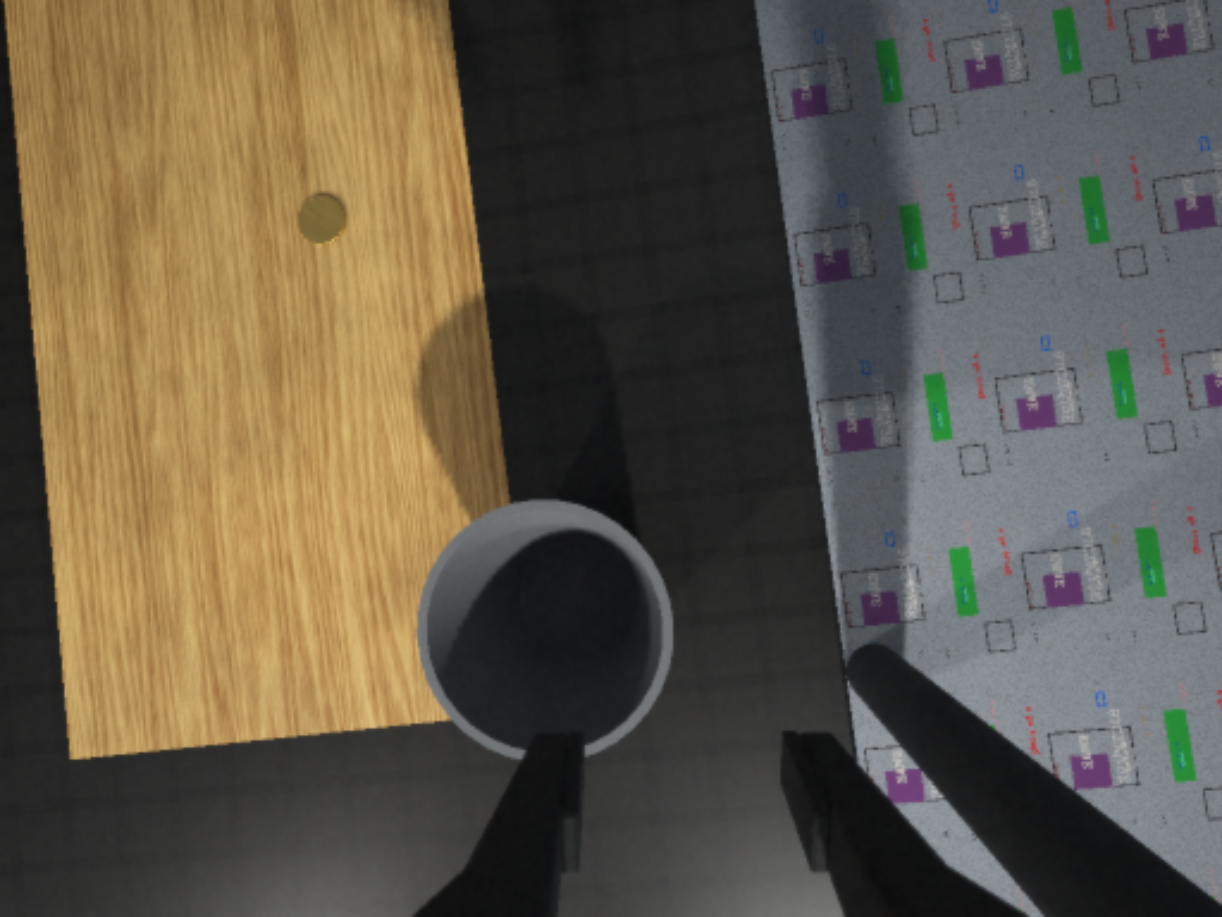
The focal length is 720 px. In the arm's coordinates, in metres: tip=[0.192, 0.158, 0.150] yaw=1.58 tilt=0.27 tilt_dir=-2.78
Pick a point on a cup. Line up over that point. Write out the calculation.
Cup: pixel (545, 626)
Spot straight below the gripper: (683, 593)
Offset right in the image ≈ -0.053 m
Offset up in the image ≈ -0.013 m
Image right, in the arm's axes = (cos(yaw), sin(yaw)) = (cos(1.58), sin(1.58)) = (-0.009, 1.000)
Image up, in the arm's axes = (-sin(yaw), cos(yaw)) = (-1.000, -0.009)
Move = offset right · image right + offset up · image up = -0.053 · (-0.009, 1.000) + (-0.013) · (-1.000, -0.009) = (0.013, -0.053) m
New position = tip + move = (0.192, 0.158) + (0.013, -0.053) = (0.205, 0.105) m
Distance to move = √(0.013² + (-0.053)²) = 0.055 m
Lined up before the move (within 0.02 m)? 0.055 ≥ 0.02, so no
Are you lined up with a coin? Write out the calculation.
Coin: pixel (323, 220)
Spot straight below the gripper: (683, 593)
Offset right in the image ≈ -0.147 m
Offset up in the image ≈ 0.152 m
Image right, in the arm's axes = (cos(yaw), sin(yaw)) = (cos(1.58), sin(1.58)) = (-0.009, 1.000)
Image up, in the arm's axes = (-sin(yaw), cos(yaw)) = (-1.000, -0.009)
Move = offset right · image right + offset up · image up = -0.147 · (-0.009, 1.000) + 0.152 · (-1.000, -0.009) = (-0.151, -0.148) m
New position = tip + move = (0.192, 0.158) + (-0.151, -0.148) = (0.041, 0.010) m
Distance to move = √((-0.151)² + (-0.148)²) = 0.211 m
Lined up (within 0.02 m)? 0.211 ≥ 0.02, so no
